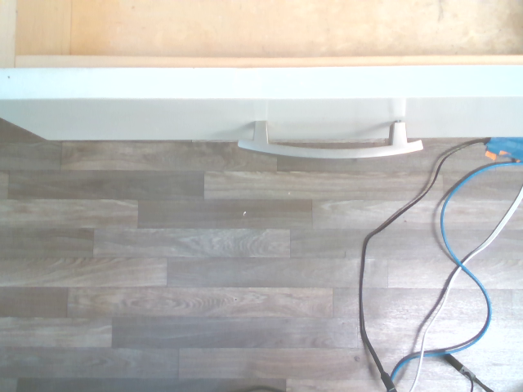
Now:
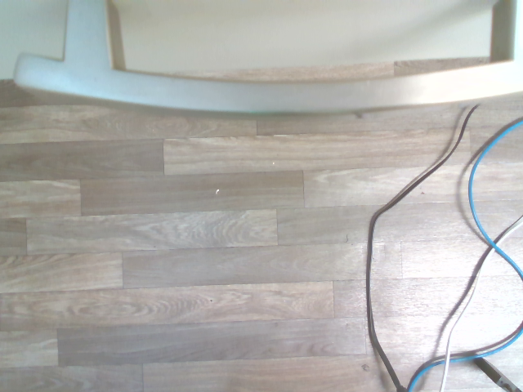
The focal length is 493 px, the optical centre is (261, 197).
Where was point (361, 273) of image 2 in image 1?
[355, 282]
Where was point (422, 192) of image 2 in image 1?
[404, 220]
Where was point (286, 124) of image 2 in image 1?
[300, 163]
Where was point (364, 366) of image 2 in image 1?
[355, 357]
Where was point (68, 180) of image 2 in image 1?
[129, 199]
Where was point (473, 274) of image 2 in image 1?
[444, 287]
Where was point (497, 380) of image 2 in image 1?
[460, 368]
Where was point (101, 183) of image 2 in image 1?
[154, 203]
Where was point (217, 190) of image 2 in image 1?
[244, 212]
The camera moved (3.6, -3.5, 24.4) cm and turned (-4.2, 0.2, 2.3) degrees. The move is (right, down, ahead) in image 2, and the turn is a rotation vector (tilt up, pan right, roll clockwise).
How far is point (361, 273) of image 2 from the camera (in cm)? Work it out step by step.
In image 1: (355, 282)
Lens distortion: small
Without the rotation = (355, 282) rotated by (4.2, -0.2, -2.3) degrees = (355, 241)
Parallax in y = 241 - 273 = -32 px
Pixels from centre = 241 - 197 = 44 px
Depth = (focal length · move down - pixels from centre · move ahead) / parallax = (493 · (-3.5) - 44 · 24.4) / (-32) = (-1725.5 - 1073.6) / (-32) = -2799.1 / (-32) = 87.5 cm
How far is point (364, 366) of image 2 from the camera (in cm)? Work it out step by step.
In image 1: (355, 357)
Lens distortion: small
Without the rotation = (355, 357) rotated by (4.2, -0.2, -2.3) degrees = (357, 314)
Parallax in y = 314 - 366 = -52 px
Pixels from centre = 314 - 197 = 117 px
Depth = (focal length · move down - pixels from centre · move ahead) / parallax = (493 · (-3.5) - 117 · 24.4) / (-52) = (-1725.5 - 2854.8) / (-52) = -4580.3 / (-52) = 88.1 cm
